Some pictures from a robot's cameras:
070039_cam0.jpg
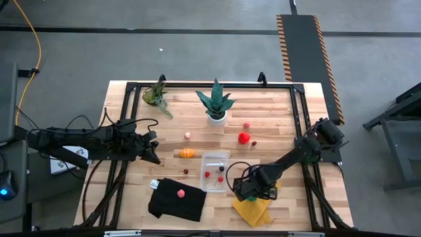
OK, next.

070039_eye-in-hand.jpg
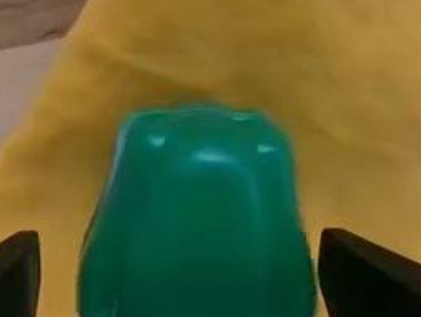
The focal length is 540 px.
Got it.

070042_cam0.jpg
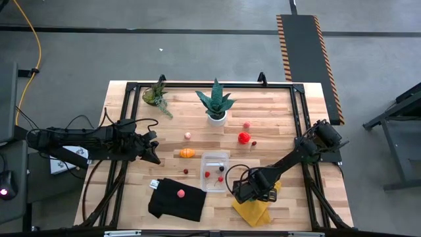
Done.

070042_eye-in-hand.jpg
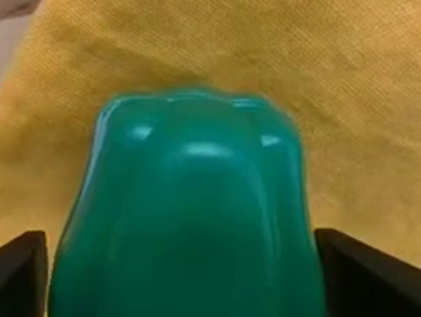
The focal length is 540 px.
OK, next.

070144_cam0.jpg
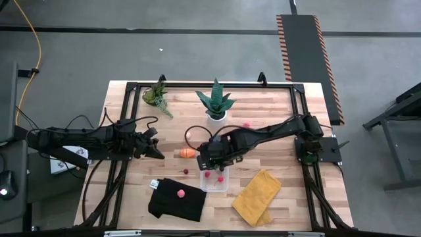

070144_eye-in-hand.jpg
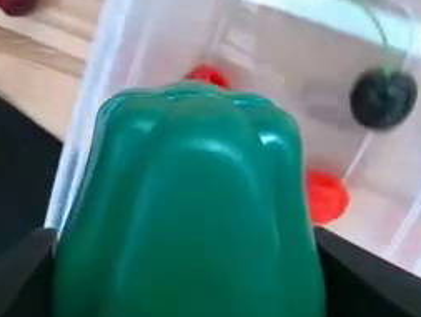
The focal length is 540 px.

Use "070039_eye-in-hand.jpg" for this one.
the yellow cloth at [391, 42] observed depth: 4.3 inches
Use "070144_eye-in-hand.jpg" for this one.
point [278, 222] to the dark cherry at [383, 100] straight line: 5.9 inches
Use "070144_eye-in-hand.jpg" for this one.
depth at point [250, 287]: 3.1 inches
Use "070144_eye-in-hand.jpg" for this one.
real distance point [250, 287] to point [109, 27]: 4.5 inches
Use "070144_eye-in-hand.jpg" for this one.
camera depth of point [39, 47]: 10.6 inches
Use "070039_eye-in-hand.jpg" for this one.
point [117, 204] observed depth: 3.9 inches
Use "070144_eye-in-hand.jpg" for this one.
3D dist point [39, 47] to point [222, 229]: 8.7 inches
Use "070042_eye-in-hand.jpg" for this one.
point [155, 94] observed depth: 3.5 inches
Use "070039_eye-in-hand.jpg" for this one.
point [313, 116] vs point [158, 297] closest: Point [158, 297]
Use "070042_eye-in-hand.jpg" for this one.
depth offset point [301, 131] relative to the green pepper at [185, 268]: 1.0 inches
